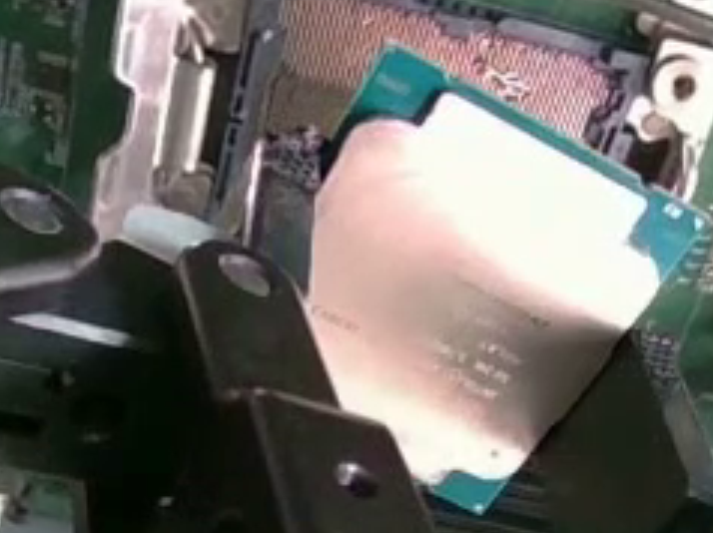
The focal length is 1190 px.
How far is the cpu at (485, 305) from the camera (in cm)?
15.5
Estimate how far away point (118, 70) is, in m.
0.168
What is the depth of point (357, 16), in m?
0.174
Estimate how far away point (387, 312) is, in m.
0.148
